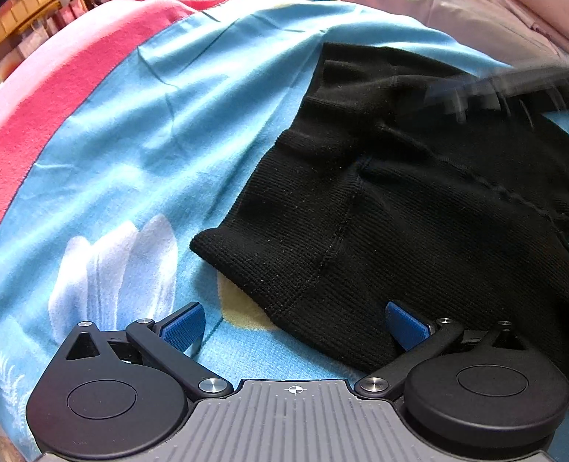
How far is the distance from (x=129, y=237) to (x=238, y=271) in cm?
8.5

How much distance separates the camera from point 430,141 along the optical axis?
186 mm

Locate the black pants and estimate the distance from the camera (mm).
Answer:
(411, 211), 162 mm

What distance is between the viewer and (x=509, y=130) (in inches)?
7.29

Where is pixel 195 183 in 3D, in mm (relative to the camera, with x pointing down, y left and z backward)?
(-34, 62, -183)

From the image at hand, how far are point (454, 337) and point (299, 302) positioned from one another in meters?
0.082

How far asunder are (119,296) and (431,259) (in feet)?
0.646

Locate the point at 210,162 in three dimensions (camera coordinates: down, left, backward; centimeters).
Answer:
(-5.0, 5.4, -19.1)

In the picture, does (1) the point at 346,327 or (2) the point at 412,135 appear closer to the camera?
(1) the point at 346,327

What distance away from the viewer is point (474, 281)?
0.138m

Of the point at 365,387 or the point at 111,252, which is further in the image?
the point at 111,252

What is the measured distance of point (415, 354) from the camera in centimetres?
7.3

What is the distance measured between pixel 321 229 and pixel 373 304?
53 millimetres

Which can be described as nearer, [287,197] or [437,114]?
[287,197]

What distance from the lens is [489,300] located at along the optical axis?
130mm

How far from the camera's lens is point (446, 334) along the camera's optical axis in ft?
0.268

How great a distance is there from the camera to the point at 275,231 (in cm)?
16.0

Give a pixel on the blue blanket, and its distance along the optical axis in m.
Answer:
(154, 137), 0.209 m

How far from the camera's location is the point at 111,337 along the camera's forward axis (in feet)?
0.276
